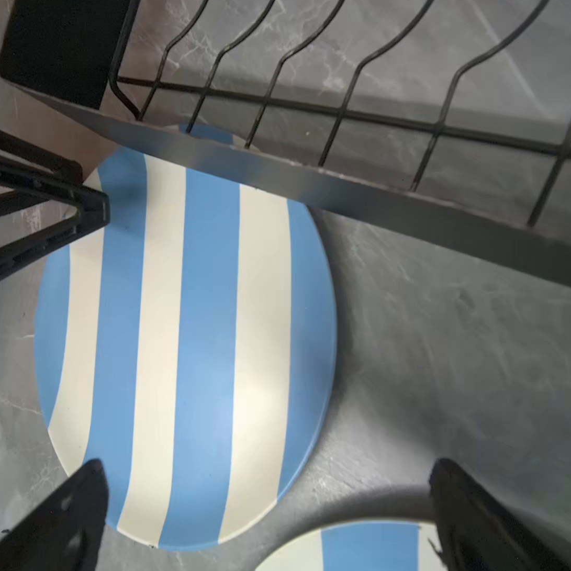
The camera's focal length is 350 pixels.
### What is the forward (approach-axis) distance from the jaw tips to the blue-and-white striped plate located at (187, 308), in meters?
About 0.105 m

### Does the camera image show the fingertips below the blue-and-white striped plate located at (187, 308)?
Yes

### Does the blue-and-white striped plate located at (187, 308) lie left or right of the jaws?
Left

